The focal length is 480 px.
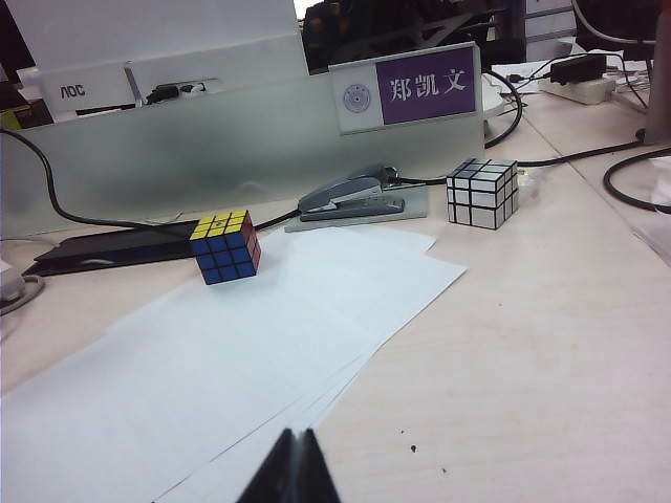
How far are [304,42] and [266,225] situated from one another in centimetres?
32.0

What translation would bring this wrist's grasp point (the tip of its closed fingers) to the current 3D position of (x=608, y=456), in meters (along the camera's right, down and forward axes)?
(0.160, 0.080, 0.175)

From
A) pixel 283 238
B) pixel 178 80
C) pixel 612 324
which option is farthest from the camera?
pixel 178 80

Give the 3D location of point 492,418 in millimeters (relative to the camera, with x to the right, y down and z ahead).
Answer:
(97, 108, 307)

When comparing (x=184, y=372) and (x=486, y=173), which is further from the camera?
(x=486, y=173)

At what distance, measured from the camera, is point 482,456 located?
286 millimetres

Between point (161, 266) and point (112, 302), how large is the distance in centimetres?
7.4

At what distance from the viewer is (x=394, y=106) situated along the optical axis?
0.62 m

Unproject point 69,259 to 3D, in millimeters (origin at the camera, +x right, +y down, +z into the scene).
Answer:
(-358, 12, 632)

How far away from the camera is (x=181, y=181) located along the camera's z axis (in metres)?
0.71

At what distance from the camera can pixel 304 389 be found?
36.1 centimetres

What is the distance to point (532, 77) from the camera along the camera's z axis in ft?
3.30

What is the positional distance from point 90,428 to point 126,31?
654 mm

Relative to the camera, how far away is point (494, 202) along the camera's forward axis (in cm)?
49.6

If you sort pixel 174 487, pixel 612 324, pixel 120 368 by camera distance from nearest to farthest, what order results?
pixel 174 487 < pixel 612 324 < pixel 120 368

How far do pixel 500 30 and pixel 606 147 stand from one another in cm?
287.7

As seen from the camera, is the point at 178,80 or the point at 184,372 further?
the point at 178,80

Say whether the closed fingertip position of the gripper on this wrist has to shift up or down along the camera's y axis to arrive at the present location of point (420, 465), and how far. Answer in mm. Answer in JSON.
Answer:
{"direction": "down", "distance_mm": 93}

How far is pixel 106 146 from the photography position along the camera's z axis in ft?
2.25

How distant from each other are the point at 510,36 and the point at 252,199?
3014 millimetres

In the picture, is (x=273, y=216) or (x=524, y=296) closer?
(x=524, y=296)

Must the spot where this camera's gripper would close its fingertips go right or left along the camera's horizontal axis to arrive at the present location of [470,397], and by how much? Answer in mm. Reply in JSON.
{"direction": "right", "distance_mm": 96}

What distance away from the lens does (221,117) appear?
0.65 m

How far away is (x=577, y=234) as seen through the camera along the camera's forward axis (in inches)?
18.62

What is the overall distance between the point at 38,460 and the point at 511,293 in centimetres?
39.1

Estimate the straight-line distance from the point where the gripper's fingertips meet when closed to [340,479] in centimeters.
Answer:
22.0

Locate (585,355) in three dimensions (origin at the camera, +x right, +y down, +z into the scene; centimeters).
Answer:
(17.2, 7.5, 33.8)
